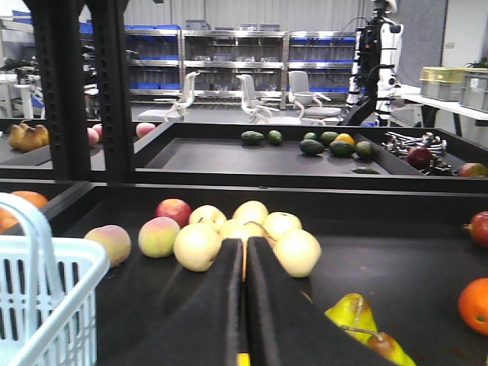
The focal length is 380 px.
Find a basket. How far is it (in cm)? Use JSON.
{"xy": [49, 274], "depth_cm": 32.9}
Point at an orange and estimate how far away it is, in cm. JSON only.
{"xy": [473, 297], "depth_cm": 50.6}
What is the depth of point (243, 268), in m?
0.107
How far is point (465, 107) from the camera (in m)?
2.301
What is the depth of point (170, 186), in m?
0.872
